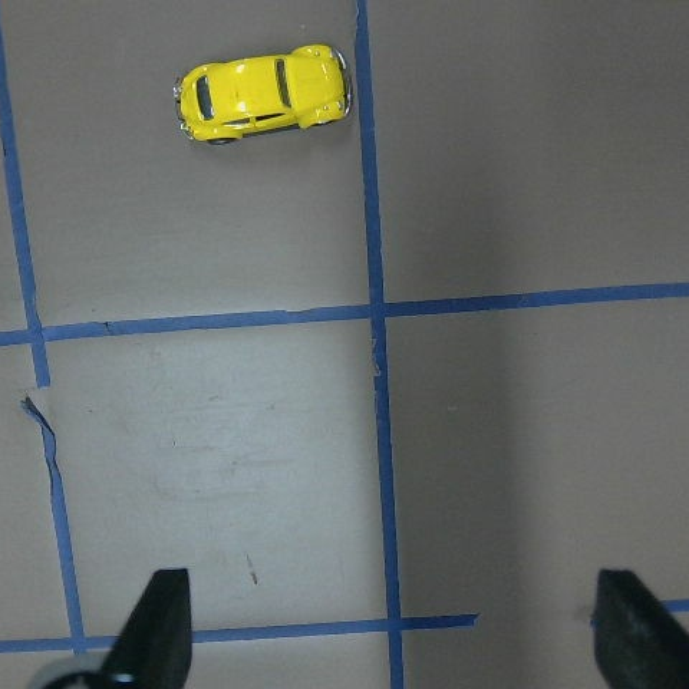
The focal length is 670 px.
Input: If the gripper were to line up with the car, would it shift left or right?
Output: left
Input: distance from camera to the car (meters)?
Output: 0.413 meters
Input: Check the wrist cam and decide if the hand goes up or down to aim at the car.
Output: up
